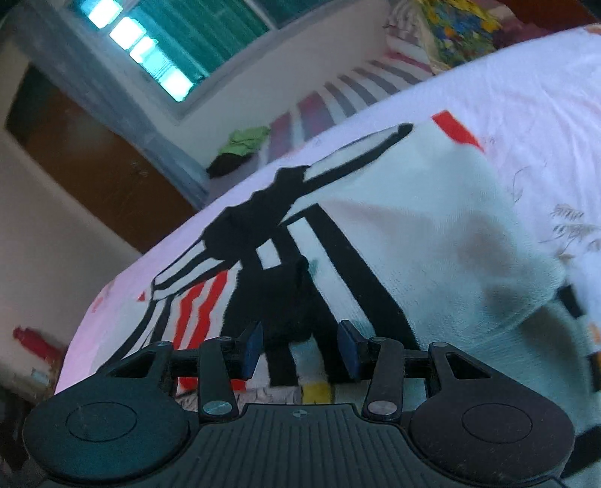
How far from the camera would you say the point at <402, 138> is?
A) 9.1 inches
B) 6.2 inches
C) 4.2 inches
A)
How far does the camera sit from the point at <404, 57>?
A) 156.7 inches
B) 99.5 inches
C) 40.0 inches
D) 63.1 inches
C)
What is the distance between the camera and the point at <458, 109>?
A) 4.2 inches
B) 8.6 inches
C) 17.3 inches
B)
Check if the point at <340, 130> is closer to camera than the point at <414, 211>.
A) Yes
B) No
B)
